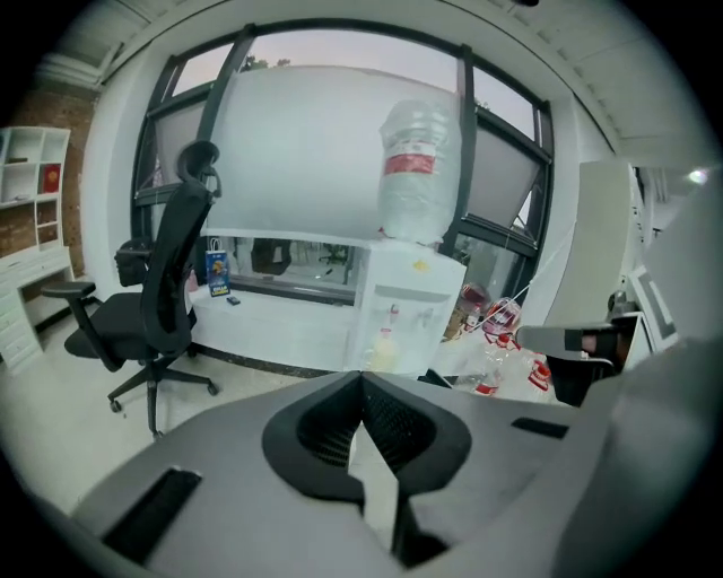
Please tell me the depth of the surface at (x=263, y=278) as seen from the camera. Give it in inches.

46

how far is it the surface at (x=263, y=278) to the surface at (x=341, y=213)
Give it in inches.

29

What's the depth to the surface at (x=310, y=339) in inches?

33

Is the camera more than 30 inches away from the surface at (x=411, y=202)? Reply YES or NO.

NO

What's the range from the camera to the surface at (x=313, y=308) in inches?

39

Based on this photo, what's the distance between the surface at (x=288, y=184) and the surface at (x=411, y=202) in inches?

32

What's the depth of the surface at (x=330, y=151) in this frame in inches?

32

